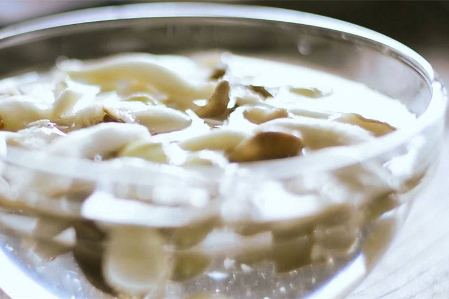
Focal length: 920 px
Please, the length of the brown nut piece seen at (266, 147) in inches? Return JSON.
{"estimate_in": 0.8}

